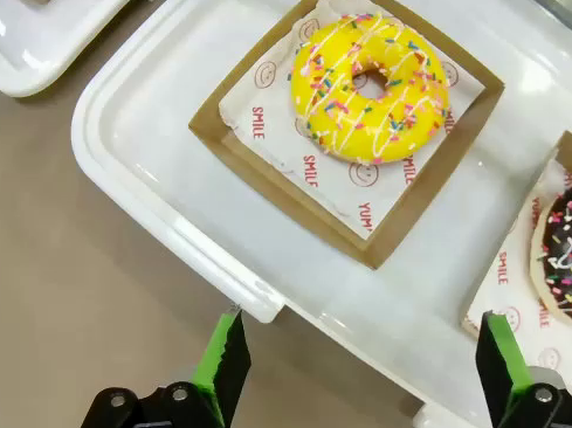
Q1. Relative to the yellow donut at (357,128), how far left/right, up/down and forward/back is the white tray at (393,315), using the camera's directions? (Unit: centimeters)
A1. 2.2 centimeters to the right; 10.5 centimeters down; 1.8 centimeters forward

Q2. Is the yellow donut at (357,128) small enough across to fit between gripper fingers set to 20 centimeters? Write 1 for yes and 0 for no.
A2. 1

